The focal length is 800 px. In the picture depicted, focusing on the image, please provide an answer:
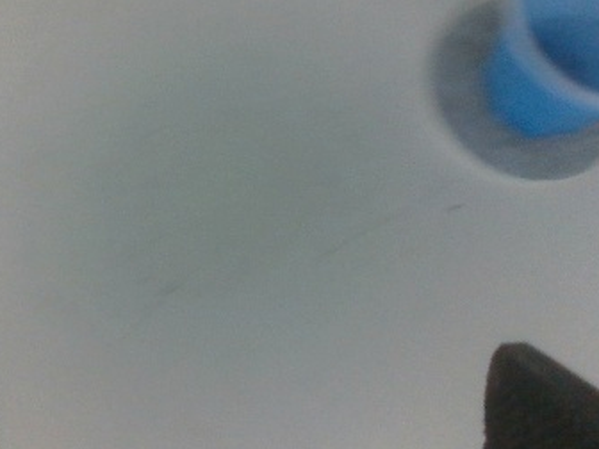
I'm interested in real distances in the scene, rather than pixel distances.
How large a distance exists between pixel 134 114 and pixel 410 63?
0.130 m

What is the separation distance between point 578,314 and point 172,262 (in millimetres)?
174

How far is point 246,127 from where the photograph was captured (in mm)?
366

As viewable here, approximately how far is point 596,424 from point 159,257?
27.3 centimetres

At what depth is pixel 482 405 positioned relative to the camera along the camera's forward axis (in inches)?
13.57

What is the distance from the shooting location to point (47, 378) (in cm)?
33.7

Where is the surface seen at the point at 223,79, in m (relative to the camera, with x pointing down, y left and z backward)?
(-0.068, 0.035, -0.371)

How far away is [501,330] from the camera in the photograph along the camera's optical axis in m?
0.351

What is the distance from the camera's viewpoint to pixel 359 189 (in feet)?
1.188

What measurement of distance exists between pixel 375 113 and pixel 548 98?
0.077 m

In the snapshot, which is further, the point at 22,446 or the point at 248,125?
the point at 248,125

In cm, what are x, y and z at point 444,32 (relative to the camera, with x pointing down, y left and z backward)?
(-8.9, -6.7, -38.2)

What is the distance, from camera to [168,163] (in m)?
0.360

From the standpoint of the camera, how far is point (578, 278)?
0.358 m

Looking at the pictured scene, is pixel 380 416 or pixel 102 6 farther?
pixel 102 6

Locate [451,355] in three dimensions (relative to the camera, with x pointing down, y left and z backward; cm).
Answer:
(5.5, -6.4, -34.8)

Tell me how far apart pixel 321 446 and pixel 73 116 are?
183 mm

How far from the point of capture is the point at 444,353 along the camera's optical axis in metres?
0.348

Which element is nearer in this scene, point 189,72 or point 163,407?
point 163,407

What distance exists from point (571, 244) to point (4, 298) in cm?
24.7

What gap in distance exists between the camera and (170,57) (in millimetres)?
372
